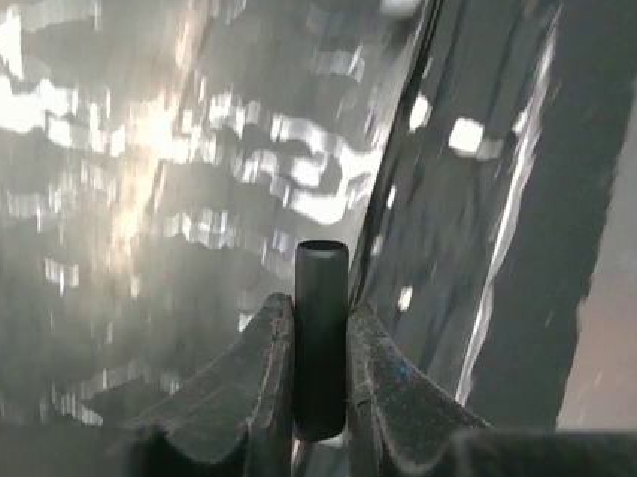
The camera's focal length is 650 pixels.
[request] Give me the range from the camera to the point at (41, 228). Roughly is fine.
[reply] ~31 cm
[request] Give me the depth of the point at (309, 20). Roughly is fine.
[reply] ~33 cm
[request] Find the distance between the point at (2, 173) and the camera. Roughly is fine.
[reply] ~31 cm
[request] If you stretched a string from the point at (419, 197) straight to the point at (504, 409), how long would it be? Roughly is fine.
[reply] ~12 cm
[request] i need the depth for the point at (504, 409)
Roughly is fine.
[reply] ~33 cm
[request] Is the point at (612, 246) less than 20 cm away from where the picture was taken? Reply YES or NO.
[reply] NO
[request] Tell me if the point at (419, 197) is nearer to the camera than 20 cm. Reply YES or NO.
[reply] NO
